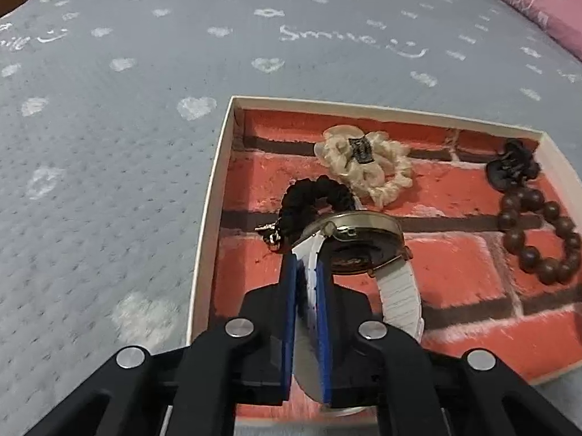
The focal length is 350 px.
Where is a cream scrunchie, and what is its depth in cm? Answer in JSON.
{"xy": [366, 181], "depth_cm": 24.6}
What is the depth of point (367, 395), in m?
0.061
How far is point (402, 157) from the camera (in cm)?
26.0
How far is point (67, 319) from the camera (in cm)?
16.1
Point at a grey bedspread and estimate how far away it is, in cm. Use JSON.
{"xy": [26, 201], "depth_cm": 21.4}
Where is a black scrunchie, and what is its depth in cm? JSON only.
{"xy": [297, 206], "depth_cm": 22.4}
